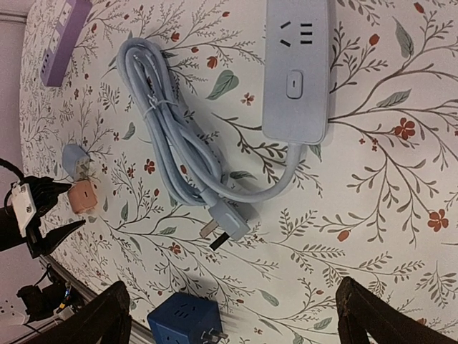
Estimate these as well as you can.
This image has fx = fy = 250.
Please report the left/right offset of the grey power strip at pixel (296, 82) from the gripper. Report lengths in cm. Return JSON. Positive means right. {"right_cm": 4.2}
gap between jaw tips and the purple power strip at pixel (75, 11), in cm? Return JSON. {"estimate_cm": 41.0}
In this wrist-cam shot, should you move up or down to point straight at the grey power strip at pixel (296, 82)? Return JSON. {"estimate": "up"}
